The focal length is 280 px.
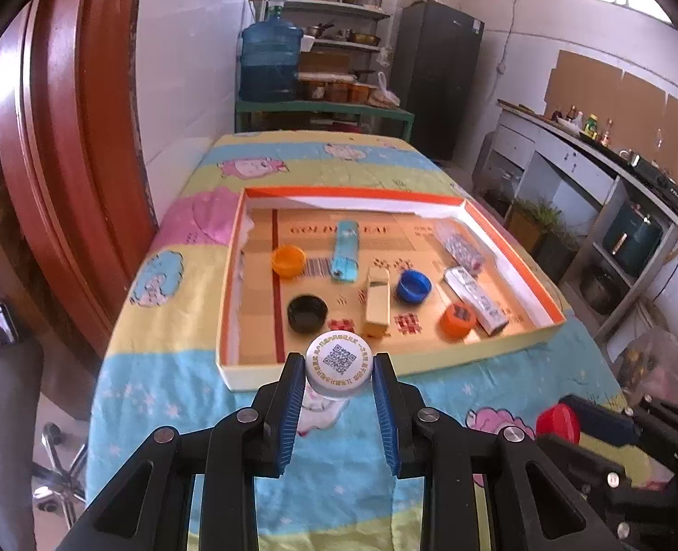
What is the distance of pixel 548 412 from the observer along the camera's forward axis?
4.04 inches

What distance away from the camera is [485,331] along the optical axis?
22.9cm

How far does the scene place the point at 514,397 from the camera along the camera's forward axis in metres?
0.180

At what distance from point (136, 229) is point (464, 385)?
1.127ft

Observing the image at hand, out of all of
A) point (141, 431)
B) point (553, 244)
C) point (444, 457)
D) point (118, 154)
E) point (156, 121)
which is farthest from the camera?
point (553, 244)

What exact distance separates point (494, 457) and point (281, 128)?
2.074 metres

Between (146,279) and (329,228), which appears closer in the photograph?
(146,279)

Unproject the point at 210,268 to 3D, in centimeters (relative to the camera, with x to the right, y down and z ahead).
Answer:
(-12.0, -0.7, 24.7)

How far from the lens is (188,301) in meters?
0.214

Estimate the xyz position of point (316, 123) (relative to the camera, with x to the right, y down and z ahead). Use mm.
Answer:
(-160, -1058, 1772)

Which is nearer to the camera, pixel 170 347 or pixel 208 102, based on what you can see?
pixel 170 347

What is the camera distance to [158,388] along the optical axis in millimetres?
154

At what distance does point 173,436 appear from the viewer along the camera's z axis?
0.063m

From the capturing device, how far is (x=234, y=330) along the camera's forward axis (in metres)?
0.194

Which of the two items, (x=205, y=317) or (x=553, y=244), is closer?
(x=205, y=317)

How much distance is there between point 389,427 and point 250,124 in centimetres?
202.4

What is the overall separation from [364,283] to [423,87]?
2.281 meters

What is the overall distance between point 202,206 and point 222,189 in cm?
5.2

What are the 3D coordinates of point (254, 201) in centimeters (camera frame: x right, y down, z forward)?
(-10.0, -8.8, 31.6)

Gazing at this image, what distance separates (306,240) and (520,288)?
0.800ft

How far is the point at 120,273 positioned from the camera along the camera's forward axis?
228 millimetres

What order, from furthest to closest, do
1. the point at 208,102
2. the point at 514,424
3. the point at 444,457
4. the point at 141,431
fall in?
the point at 208,102
the point at 514,424
the point at 141,431
the point at 444,457

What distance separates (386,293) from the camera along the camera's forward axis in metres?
0.222
